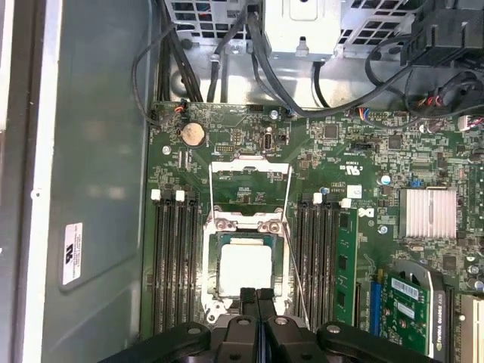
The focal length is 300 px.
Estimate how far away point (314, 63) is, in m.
0.279
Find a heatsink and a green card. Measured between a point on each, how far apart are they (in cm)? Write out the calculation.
Heatsink: pixel (427, 213), depth: about 25.6 cm
Green card: pixel (412, 302), depth: about 20.9 cm
Difference in the image plane: about 7.1 cm
Depth difference = 25.6 - 20.9 = 4.7 cm
Total distance = sqrt(difference in the image plane^2 + depth difference^2) = sqrt(7.1^2 + 4.7^2) = 8.5 cm
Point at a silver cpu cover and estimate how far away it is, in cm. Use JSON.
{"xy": [243, 224], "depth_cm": 25.8}
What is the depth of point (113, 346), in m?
0.215
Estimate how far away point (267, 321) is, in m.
0.116
